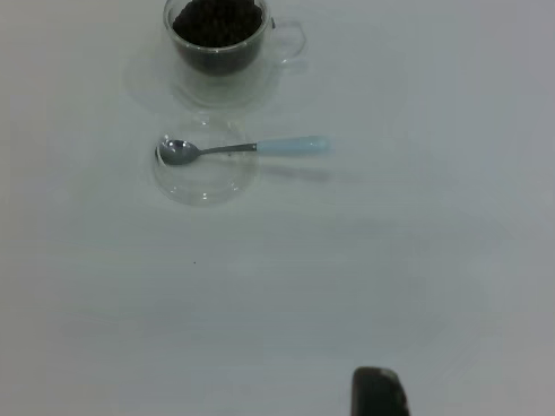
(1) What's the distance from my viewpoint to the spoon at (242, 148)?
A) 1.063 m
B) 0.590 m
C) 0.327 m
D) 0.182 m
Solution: B
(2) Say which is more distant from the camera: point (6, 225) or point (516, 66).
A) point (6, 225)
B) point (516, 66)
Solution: B
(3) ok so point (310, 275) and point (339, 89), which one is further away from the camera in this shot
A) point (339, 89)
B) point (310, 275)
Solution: A
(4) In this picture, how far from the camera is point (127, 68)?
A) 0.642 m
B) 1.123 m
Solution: A
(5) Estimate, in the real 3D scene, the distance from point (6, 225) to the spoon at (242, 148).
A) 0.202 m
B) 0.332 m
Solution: A
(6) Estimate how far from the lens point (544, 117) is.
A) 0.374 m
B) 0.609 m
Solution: B
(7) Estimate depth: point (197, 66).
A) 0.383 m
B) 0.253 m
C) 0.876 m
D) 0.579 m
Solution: D
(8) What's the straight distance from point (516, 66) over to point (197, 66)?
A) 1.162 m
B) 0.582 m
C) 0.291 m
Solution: C
